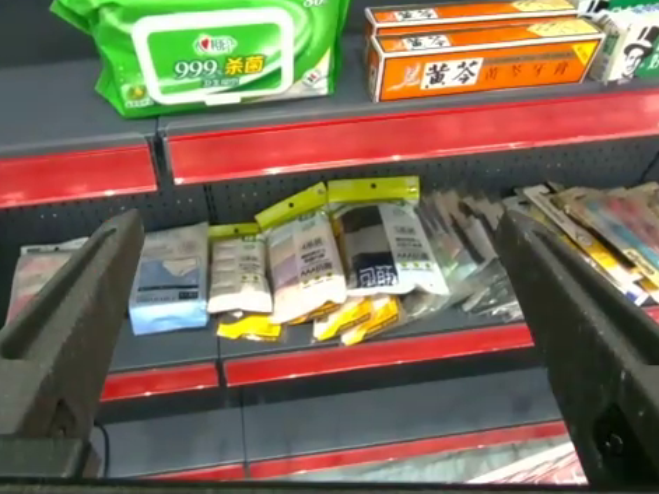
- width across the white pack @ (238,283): 8.5 cm
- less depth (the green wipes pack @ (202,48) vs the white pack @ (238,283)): the green wipes pack
